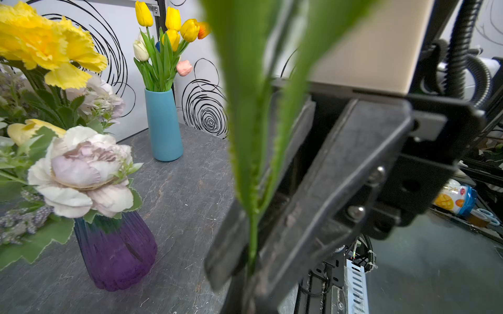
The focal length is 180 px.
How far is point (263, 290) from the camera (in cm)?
5.0
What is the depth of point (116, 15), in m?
0.56
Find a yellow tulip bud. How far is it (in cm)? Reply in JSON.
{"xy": [189, 31], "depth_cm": 36.7}
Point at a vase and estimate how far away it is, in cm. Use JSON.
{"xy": [118, 245], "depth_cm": 27.3}
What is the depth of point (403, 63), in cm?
7.2
